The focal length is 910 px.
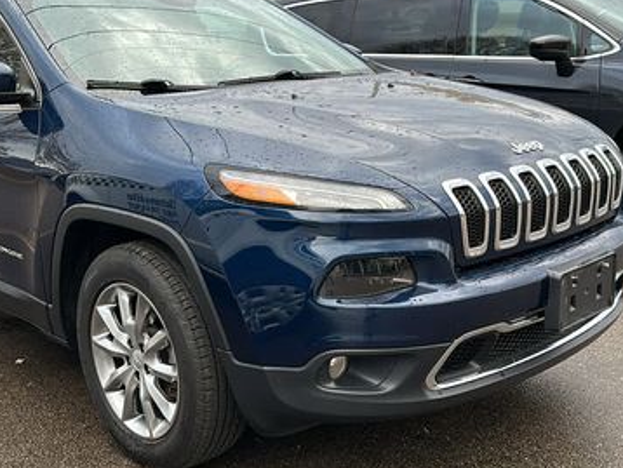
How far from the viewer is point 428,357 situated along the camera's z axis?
2.67 metres

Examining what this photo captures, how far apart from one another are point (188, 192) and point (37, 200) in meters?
0.84

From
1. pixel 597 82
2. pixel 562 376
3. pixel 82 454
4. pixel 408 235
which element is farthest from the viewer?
pixel 597 82

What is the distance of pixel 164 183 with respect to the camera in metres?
2.86

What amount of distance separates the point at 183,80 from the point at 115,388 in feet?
3.98

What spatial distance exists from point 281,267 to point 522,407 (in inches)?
58.5

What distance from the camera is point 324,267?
2610 millimetres

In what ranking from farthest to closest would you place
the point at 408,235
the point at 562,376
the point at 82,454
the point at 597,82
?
the point at 597,82, the point at 562,376, the point at 82,454, the point at 408,235

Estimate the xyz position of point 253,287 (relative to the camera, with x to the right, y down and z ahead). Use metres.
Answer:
(-0.17, 0.16, 2.67)

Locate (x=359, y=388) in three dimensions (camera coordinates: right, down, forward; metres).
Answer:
(0.14, 0.46, 2.71)

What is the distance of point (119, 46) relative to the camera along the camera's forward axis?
3621 mm

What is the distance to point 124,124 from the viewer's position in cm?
308

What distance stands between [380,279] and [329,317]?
190 mm

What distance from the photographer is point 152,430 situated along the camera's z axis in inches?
122

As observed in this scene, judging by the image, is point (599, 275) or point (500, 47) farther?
point (500, 47)

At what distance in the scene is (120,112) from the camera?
10.3 feet

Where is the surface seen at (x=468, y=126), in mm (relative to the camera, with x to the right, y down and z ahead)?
(542, -373, 3167)

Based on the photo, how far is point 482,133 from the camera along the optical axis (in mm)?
3105

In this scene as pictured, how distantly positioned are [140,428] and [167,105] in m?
1.14

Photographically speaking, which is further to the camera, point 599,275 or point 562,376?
point 562,376

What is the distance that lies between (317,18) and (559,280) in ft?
16.3

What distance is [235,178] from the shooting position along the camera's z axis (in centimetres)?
275

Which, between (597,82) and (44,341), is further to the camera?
(597,82)
